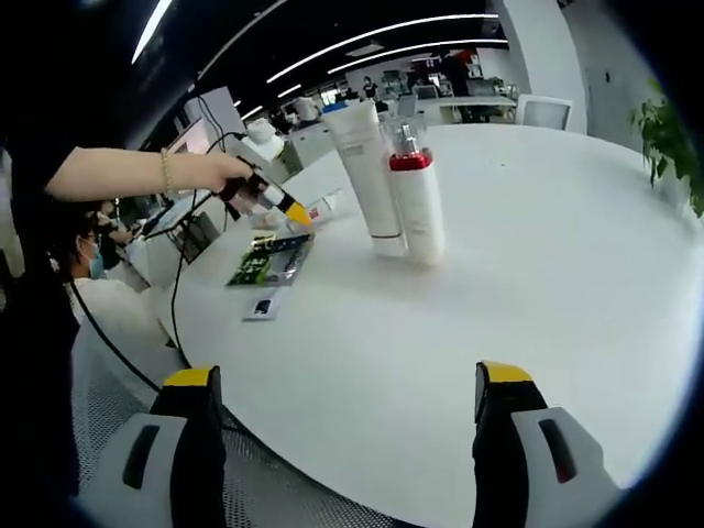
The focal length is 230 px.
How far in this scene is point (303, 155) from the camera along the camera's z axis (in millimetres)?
2862

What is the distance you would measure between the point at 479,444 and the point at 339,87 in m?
6.177

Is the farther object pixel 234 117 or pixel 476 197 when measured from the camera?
pixel 234 117

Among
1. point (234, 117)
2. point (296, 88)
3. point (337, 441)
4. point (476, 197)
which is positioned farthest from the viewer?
point (296, 88)

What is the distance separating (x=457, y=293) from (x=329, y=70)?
6090 mm

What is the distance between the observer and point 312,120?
4.020 m

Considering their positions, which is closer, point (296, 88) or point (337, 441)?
point (337, 441)

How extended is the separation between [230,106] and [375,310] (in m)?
5.137

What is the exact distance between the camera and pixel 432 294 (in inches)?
9.19

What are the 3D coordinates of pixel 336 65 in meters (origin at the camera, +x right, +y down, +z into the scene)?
(-0.265, -4.746, 4.025)

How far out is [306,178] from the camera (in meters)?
0.749

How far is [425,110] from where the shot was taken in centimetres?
178.9

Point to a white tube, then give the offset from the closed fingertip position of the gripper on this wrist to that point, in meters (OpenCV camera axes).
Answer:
(369, 165), offset (0.011, -0.158, 0.098)

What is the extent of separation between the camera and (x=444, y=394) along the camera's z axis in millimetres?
152

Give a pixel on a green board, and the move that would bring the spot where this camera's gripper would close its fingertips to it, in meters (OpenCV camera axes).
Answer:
(270,261), offset (-0.145, -0.061, 0.261)

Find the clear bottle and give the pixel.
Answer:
(322, 205)

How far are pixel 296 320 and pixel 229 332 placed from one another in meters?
0.112

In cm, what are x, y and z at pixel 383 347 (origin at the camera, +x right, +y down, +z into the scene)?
(3.4, 7.7, 20.7)

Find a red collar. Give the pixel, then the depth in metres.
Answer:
[410,162], 0.189 metres

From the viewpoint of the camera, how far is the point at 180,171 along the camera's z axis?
0.858ft

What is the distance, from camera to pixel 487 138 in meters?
0.583
